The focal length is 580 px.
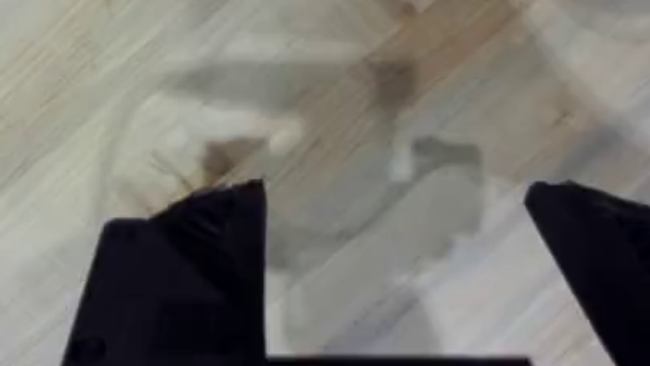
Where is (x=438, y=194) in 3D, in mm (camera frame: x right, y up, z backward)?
(78, -7, -418)

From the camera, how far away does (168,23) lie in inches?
15.43

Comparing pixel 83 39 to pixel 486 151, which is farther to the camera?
pixel 486 151

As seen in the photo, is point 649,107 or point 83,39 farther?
point 649,107

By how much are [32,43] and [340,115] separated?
8.72 inches

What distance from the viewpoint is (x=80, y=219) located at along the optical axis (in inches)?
15.58

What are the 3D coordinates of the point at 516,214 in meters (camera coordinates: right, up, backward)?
(0.133, -0.022, -0.425)

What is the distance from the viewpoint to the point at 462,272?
0.42 meters

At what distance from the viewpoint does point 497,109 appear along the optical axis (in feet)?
1.37

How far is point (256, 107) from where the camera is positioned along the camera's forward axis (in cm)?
40.2

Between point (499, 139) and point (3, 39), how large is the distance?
1.159 ft

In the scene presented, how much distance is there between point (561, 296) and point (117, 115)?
336mm

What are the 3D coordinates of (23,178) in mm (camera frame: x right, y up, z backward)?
(-212, 3, -390)

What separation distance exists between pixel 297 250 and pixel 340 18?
165 millimetres

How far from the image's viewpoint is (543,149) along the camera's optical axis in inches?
16.67

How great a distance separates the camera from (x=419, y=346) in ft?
1.40

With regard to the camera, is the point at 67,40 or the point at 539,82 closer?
the point at 67,40

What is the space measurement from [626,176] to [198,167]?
0.982ft

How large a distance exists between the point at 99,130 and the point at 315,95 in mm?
153

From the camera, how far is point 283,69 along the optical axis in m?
0.40

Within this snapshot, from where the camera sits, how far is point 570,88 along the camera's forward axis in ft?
1.39
